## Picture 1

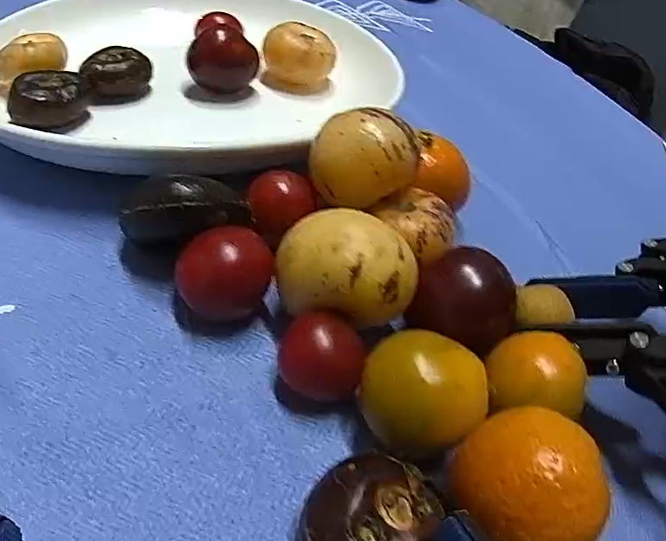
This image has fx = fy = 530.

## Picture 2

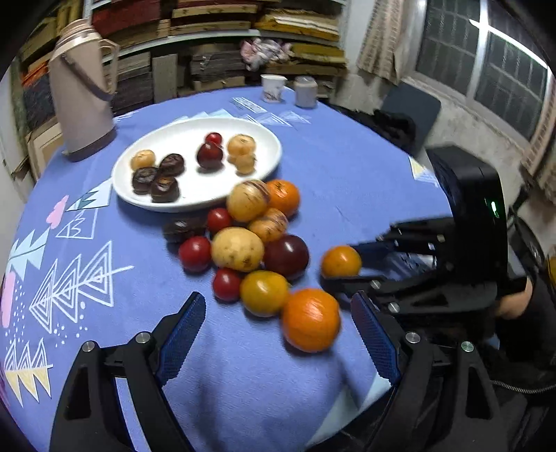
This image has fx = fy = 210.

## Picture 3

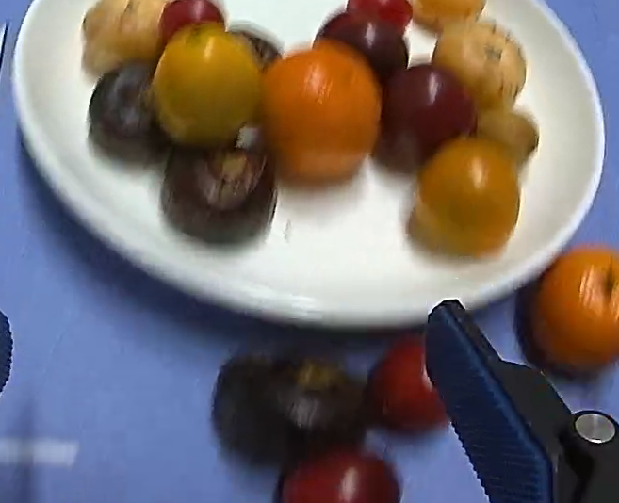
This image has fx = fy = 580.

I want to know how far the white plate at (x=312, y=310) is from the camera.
16.4 centimetres
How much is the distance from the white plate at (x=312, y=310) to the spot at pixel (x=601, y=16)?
32.0 centimetres
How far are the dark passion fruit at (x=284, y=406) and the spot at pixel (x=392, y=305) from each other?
4.3 centimetres
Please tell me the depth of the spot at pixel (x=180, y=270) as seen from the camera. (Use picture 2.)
19.0 centimetres
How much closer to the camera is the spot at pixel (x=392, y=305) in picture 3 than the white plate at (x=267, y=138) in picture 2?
15.4 centimetres
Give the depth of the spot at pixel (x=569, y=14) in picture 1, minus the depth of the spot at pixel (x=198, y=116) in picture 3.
131.0 centimetres
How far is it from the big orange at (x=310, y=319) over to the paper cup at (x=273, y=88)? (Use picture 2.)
62.4 centimetres
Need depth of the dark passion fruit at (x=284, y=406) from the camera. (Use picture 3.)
14.9 centimetres
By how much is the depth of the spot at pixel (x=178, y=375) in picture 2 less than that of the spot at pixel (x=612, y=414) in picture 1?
6.2 centimetres
